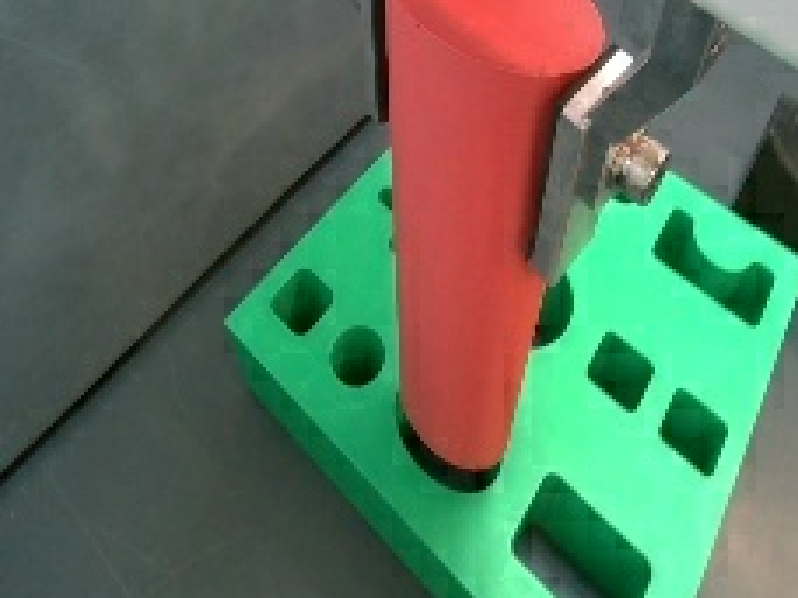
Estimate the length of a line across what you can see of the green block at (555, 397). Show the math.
Physical size ≈ 24.1 cm
Edges: (401, 552), (735, 218)
Apparent size = sqrt((735 - 401)^2 + (552 - 218)^2) = 472 px
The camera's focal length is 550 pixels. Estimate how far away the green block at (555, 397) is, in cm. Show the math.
Distance = focal length * physical size / apparent size = 550 * 24.1 / 472 = 28.1 cm
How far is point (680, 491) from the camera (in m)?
0.247
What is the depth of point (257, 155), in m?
0.377
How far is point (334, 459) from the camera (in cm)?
26.8
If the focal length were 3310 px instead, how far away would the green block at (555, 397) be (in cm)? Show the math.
Distance = focal length * physical size / apparent size = 3310 * 24.1 / 472 = 169.0 cm
